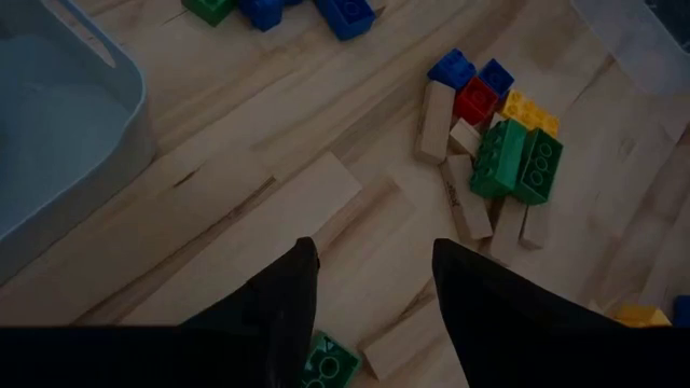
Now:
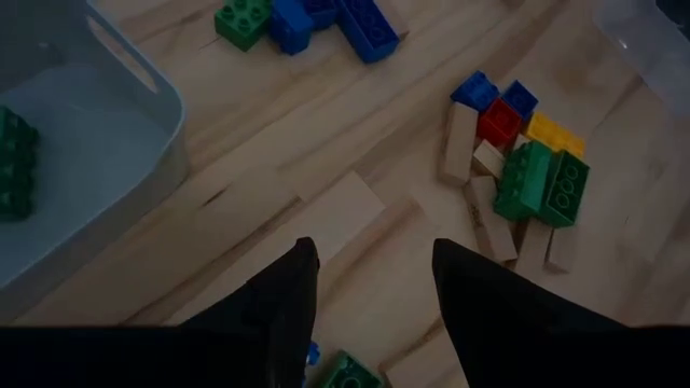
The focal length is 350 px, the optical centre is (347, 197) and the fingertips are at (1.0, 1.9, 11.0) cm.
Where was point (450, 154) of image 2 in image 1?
[426, 133]
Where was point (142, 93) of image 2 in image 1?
[100, 67]
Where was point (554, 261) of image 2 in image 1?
[528, 237]
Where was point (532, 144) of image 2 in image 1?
[507, 123]
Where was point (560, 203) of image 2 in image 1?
[534, 180]
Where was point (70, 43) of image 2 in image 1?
[17, 14]
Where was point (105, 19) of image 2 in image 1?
out of view
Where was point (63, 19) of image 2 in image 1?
out of view
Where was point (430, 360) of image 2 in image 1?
[409, 337]
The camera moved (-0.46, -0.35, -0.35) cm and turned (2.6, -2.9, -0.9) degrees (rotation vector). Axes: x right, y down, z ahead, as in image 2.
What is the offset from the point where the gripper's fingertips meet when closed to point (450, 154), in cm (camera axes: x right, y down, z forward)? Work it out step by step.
Match in image 1: (426, 133)
Lens distortion: small
Without the rotation = (426, 133) rotated by (-2.6, 2.9, 0.9) degrees = (445, 150)
Disparity in x = 445 - 450 = -5 px, too small to triangulate
Depth: about 30.9 cm
Right of the camera = (x - centre x) * depth / focal length = (450 - 347) * 30.9 / 350 = 9.1 cm
Down from the camera = (y - centre y) * depth / focal length = (154 - 197) * 30.9 / 350 = -3.8 cm
Offset = (right, down, depth) - fingertips = (9.1, -3.8, 30.9) - (1.0, 1.9, 11.0) = (8.1, -5.7, 19.9) cm
Would closing now pinch that exact spot? no
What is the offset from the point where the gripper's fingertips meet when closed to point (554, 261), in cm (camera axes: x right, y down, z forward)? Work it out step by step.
Match in image 1: (528, 237)
Lens distortion: small
Without the rotation = (528, 237) rotated by (-2.6, 2.9, 0.9) degrees = (552, 258)
Disparity in y = 258 - 261 = -3 px, too small to triangulate
Depth: about 30.7 cm
Right of the camera: about 18.4 cm
Down from the camera: about 5.7 cm
Offset = (right, down, depth) - fingertips = (18.4, 5.7, 30.7) - (1.0, 1.9, 11.0) = (17.4, 3.8, 19.7) cm
Would closing now pinch that exact spot? no
